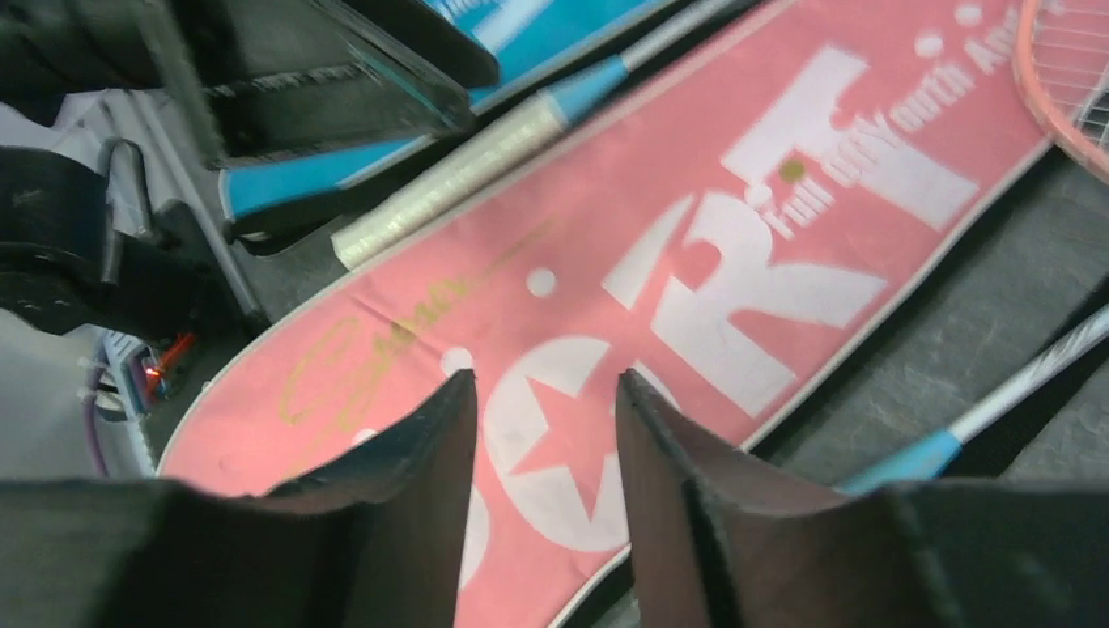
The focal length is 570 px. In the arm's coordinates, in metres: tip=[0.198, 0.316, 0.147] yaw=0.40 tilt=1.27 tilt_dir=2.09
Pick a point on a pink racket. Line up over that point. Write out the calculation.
Pink racket: pixel (1061, 55)
Going straight down, the gripper lands at: (643, 442)
Error right in the picture ≈ 0.193 m
Error up in the picture ≈ 0.156 m
Picture right, in the arm's axes = (cos(yaw), sin(yaw)) = (cos(0.40), sin(0.40)) = (0.921, 0.389)
Picture up, in the arm's axes = (-sin(yaw), cos(yaw)) = (-0.389, 0.921)
Move = error right * picture right + error up * picture up = 0.193 * (0.921, 0.389) + 0.156 * (-0.389, 0.921) = (0.117, 0.219) m
Goal = tip + move = (0.198, 0.316) + (0.117, 0.219) = (0.315, 0.535) m
Distance to move = sqrt(0.117^2 + 0.219^2) = 0.248 m
Lined up to begin with (within 0.02 m)? 0.248 >= 0.02, so no
